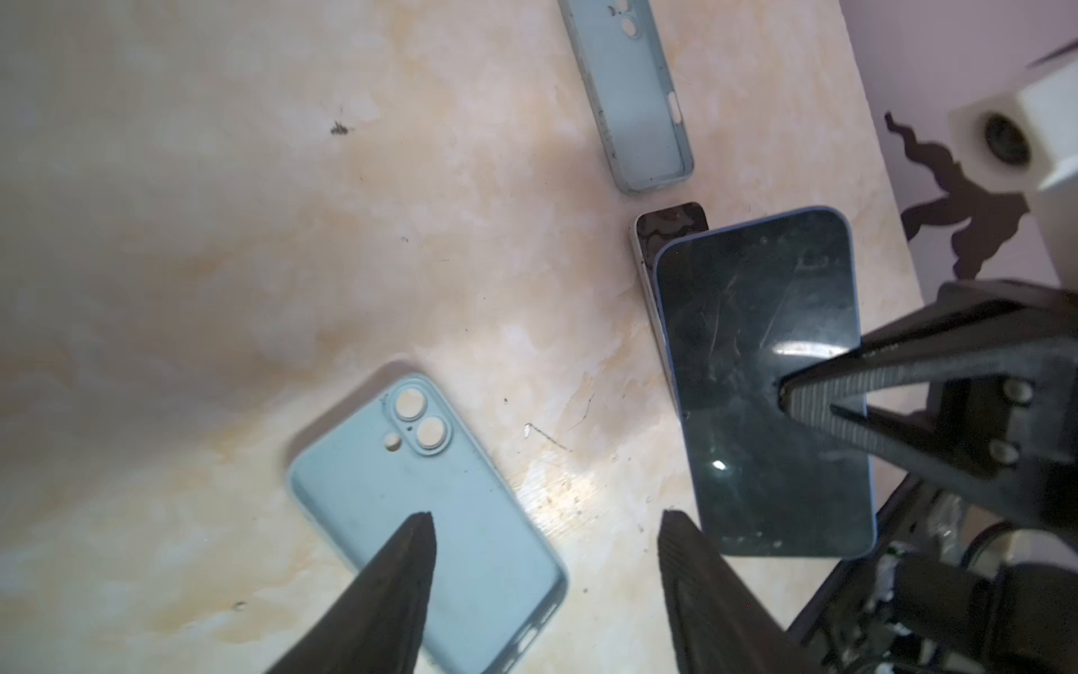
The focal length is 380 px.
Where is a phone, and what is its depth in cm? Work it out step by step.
Pixel: (754, 284)
Edge pixels: (749, 223), (782, 555)
Size in the image = √((782 − 749)² + (555 − 223)²) = 334 px
Physical size ≈ 14.5 cm
Distance = focal length × physical size / size in the image = 380 × 14.5 / 334 = 16.5 cm
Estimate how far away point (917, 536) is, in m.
0.38
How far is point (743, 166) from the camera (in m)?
0.34
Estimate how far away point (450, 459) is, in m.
0.20
